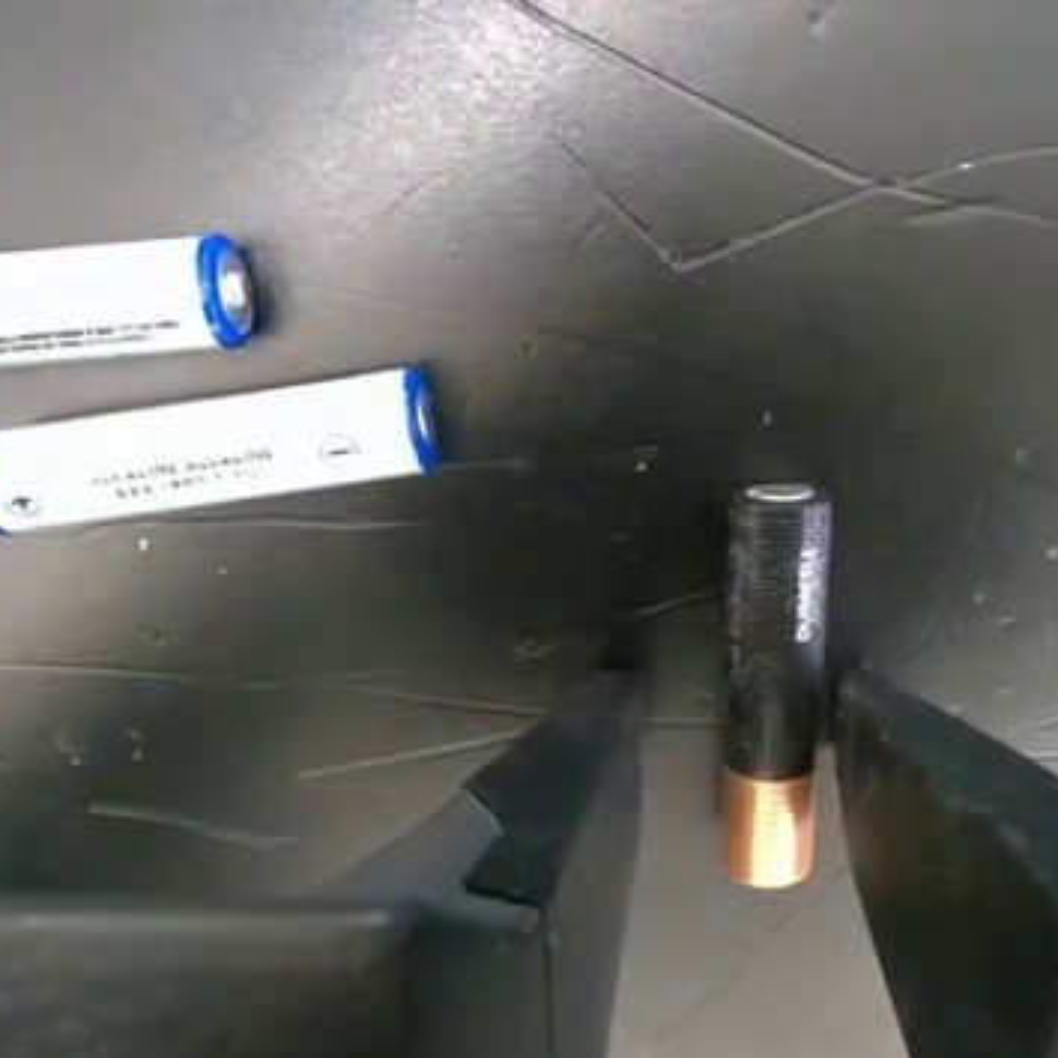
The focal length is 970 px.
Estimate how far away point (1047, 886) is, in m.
0.060
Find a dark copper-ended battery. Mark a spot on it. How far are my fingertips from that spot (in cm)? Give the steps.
Where the fingertips would meet: pixel (731, 717), depth: about 11.0 cm
Dark copper-ended battery: pixel (775, 521), depth: about 10.1 cm
Ahead = object depth - fingertip depth = 10.1 - 11.0 = -0.9 cm
Right of the fingertips: about 0.4 cm
Down from the fingertips: about -2.2 cm
Total distance = sqrt(ahead^2 + right^2 + down^2) = sqrt((-0.9)^2 + 0.4^2 + (-2.2)^2) = 2.4 cm
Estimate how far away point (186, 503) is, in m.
0.095
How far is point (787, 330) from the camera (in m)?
0.100
